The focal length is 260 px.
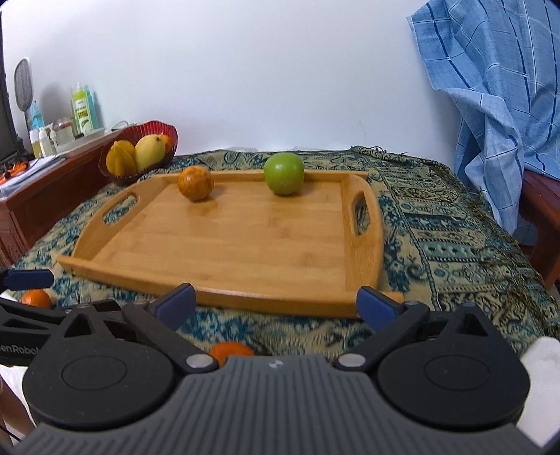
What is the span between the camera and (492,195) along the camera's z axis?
39.5 centimetres

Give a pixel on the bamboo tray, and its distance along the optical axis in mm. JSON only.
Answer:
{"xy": [244, 245], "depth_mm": 276}

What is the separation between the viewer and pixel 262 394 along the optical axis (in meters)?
0.046

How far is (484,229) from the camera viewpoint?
284 mm

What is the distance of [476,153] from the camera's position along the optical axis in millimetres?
533

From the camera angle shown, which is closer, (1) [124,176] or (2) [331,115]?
(1) [124,176]

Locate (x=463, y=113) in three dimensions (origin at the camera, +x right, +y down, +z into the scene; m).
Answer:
(0.480, -0.285, 0.505)

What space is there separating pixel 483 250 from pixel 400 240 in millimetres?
117

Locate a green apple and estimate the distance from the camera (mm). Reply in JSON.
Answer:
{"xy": [283, 173], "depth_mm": 338}

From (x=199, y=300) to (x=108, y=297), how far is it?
0.374 feet

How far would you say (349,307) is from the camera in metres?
0.182

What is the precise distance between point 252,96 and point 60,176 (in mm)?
546

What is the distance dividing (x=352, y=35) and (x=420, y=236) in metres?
0.558

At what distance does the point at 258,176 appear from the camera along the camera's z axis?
1.342 feet

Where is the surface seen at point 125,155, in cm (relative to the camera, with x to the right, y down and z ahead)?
(-33.2, -14.9, 49.0)

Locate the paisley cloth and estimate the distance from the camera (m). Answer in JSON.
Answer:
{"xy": [455, 228], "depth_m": 0.289}

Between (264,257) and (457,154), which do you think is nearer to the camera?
(264,257)

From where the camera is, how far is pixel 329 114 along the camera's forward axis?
2.130 feet

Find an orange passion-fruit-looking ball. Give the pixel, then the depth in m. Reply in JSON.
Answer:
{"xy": [195, 183], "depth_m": 0.349}

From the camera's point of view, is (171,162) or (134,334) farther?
(171,162)

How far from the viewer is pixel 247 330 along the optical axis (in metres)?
0.195
